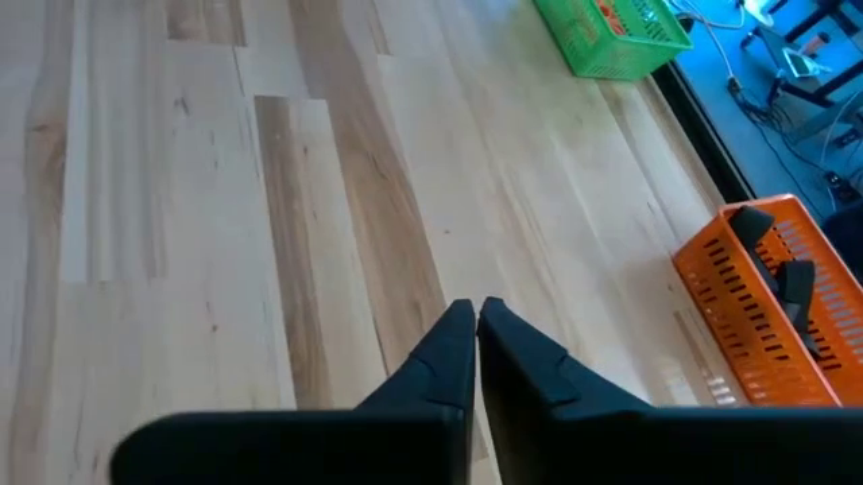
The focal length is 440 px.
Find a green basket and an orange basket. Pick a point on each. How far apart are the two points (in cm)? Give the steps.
Green basket: pixel (603, 54), depth ≈ 38.3 cm
Orange basket: pixel (784, 377), depth ≈ 28.0 cm
Gap across the image ≈ 26.5 cm
Depth gap = 38.3 - 28.0 = 10.3 cm
Distance = √(gap across the image² + depth gap²) = √(26.5² + 10.3²) = 28.4 cm
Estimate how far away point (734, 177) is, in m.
0.407
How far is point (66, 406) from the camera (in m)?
0.166
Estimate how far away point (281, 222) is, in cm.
23.3
